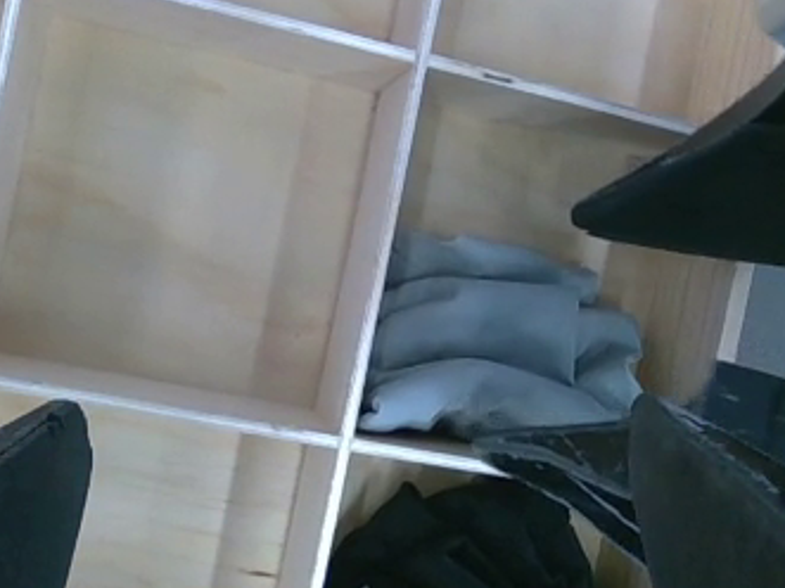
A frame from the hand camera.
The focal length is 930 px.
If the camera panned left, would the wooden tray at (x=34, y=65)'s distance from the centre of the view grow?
no
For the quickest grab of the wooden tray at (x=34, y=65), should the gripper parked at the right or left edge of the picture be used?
left
